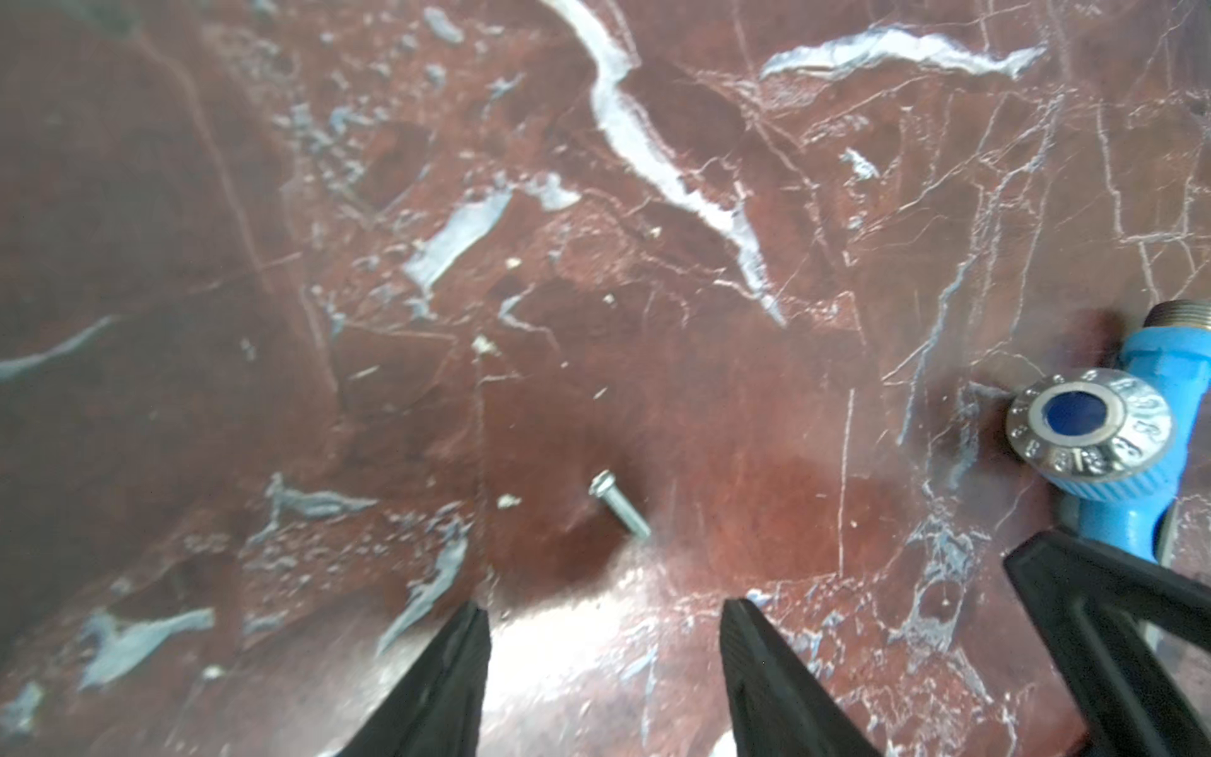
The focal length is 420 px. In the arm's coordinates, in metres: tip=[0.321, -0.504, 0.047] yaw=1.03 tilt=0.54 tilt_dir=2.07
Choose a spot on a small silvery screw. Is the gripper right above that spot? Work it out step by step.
Small silvery screw: pixel (603, 487)
Where the gripper would land: (575, 565)
Offset right in the image: about 0.007 m
Offset up in the image: about 0.022 m
Image right, in the arm's axes = (cos(yaw), sin(yaw)) = (cos(1.03), sin(1.03)) = (0.515, 0.857)
Image up, in the arm's axes = (-sin(yaw), cos(yaw)) = (-0.857, 0.515)
Move = offset right * image right + offset up * image up = 0.007 * (0.515, 0.857) + 0.022 * (-0.857, 0.515) = (-0.015, 0.017) m
New position = tip + move = (0.321, -0.504) + (-0.015, 0.017) = (0.306, -0.487) m
Distance to move = sqrt((-0.015)^2 + 0.017^2) = 0.023 m
Lined up (within 0.02 m)? 0.023 >= 0.02, so no
